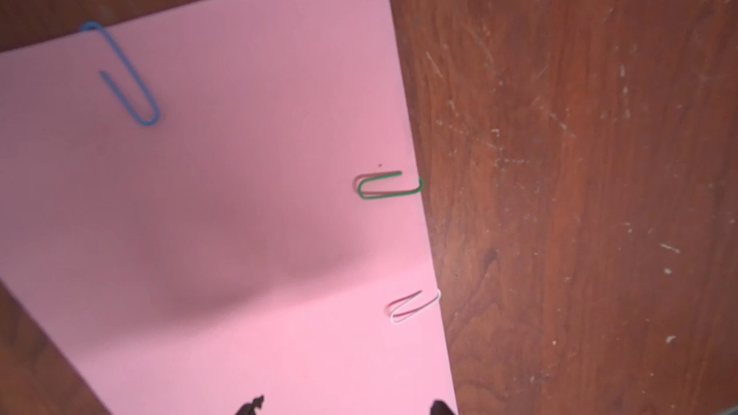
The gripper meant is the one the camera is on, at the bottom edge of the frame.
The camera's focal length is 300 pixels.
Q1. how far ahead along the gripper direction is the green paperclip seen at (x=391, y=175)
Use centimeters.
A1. 5.6 cm.

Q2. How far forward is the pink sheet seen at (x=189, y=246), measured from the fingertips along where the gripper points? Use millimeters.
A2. 38 mm.

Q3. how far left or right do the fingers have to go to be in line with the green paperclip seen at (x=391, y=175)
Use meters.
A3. Right 0.018 m.

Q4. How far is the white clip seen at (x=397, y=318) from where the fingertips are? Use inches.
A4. 2.2 in.

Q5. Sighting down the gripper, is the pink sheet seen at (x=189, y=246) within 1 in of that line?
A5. Nope.

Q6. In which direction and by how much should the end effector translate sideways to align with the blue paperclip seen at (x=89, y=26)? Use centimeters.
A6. Left 7.5 cm.

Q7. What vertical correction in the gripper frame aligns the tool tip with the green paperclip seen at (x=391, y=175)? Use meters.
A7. Up 0.057 m.

